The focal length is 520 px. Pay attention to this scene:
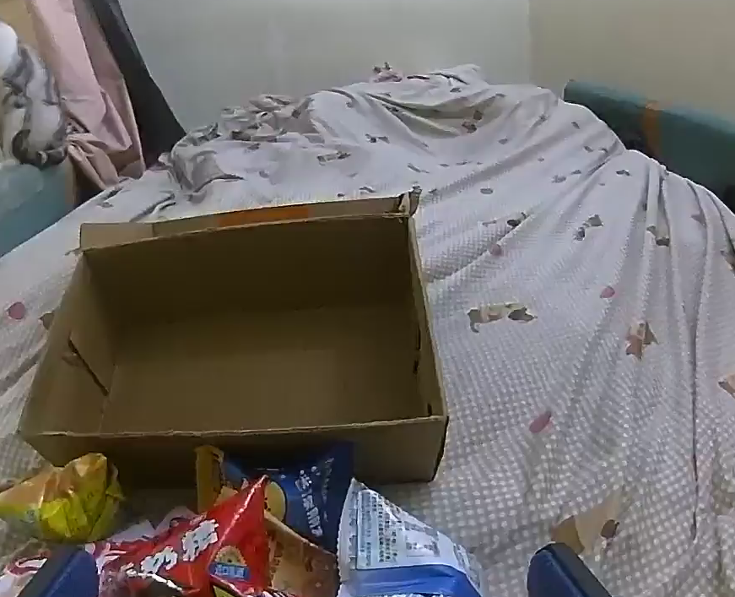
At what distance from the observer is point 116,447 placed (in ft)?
0.950

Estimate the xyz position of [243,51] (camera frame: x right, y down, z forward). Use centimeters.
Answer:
(-38.1, -83.7, 156.0)

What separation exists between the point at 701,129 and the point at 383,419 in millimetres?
1124

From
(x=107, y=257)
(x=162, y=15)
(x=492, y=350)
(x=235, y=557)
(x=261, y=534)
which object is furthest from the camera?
(x=162, y=15)

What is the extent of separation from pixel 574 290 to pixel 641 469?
267 millimetres

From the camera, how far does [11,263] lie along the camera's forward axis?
582 mm

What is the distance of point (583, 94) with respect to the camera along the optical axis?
1441 millimetres

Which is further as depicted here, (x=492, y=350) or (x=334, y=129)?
(x=334, y=129)

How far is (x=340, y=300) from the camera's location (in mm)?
467

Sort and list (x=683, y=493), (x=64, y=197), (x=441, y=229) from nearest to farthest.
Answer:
(x=683, y=493) → (x=441, y=229) → (x=64, y=197)

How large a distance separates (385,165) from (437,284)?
1.670 feet

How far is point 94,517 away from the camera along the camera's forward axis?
0.261 m

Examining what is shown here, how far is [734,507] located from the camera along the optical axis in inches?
10.87

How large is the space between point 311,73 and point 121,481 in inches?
62.65

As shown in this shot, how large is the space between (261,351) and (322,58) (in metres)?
1.468

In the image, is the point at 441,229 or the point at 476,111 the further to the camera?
the point at 476,111

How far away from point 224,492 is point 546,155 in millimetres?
957

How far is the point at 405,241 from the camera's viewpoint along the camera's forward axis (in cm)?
41.9

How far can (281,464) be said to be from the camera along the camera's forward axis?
29.6 centimetres

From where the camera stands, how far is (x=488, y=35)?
171.4 cm

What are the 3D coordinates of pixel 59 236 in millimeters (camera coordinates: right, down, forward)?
(-450, -111, 675)

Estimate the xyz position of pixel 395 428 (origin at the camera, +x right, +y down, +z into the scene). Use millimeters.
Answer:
(16, 73, 287)
